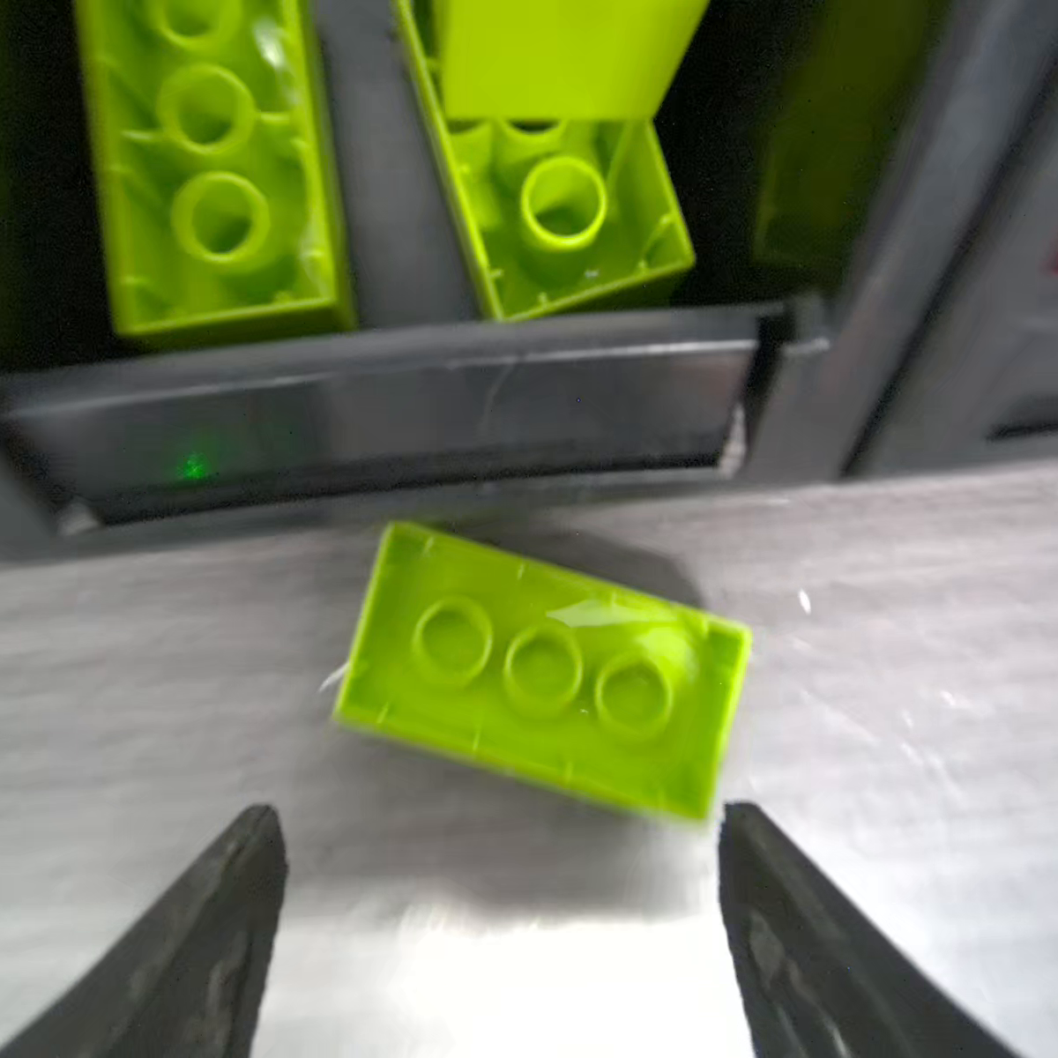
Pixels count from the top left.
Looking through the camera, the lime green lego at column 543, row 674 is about 99 mm away.
